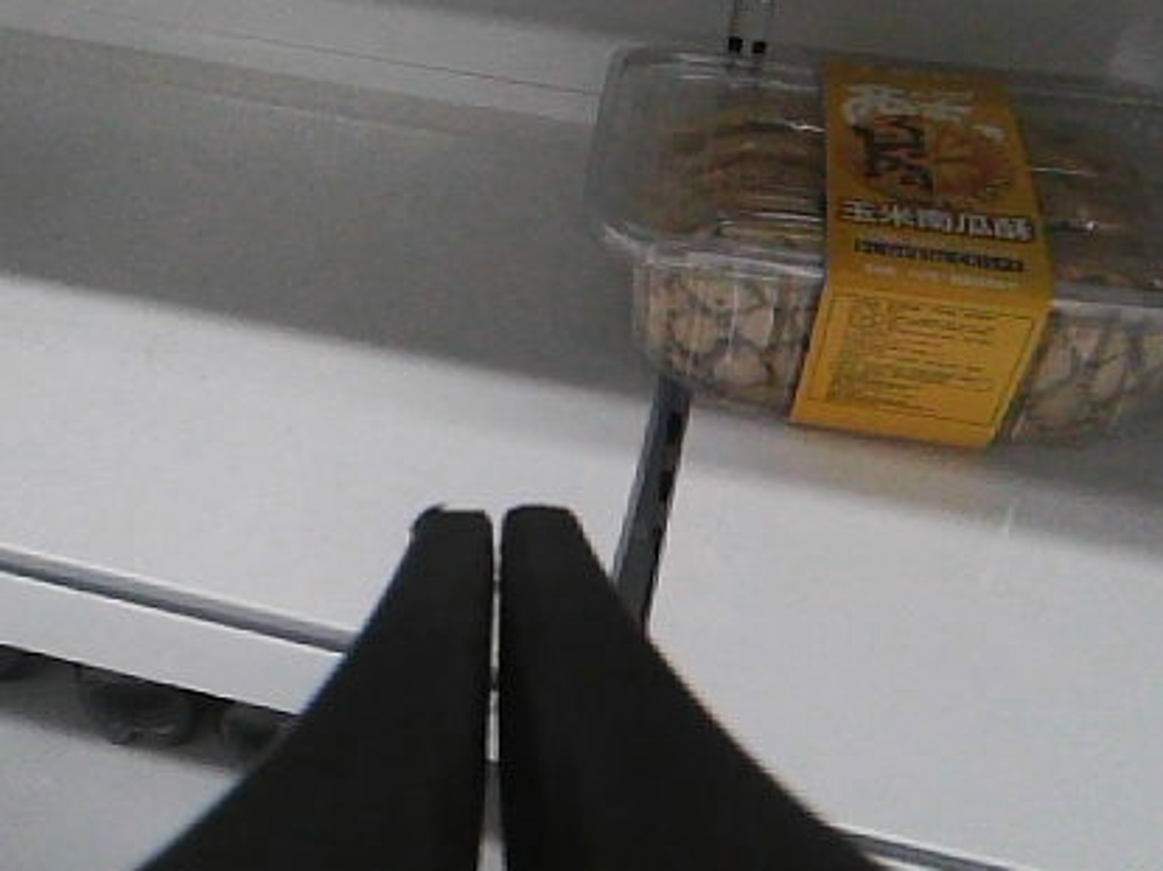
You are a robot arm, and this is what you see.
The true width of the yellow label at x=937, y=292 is 7.2cm.
